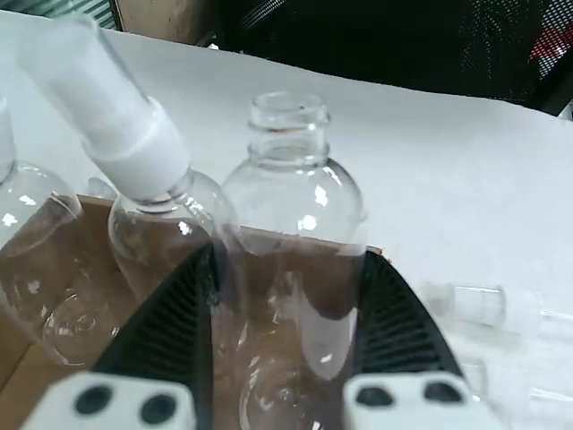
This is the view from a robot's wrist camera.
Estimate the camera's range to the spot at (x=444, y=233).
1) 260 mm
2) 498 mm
1)

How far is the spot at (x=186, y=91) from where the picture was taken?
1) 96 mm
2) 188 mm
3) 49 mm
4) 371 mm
4)

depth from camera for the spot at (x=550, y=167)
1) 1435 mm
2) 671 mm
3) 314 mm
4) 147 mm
3)

